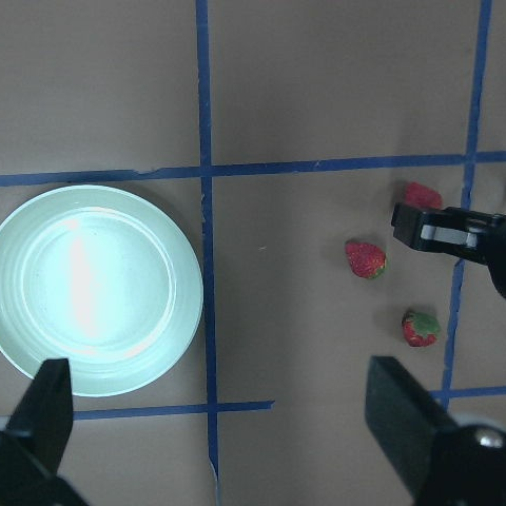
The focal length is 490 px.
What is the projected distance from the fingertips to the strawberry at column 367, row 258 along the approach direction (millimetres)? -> 282 mm
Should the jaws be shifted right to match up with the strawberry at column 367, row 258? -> yes
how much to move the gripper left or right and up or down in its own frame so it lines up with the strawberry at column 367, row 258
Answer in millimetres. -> right: 146 mm, down: 26 mm
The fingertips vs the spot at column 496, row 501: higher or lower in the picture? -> higher
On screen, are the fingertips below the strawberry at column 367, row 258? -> yes
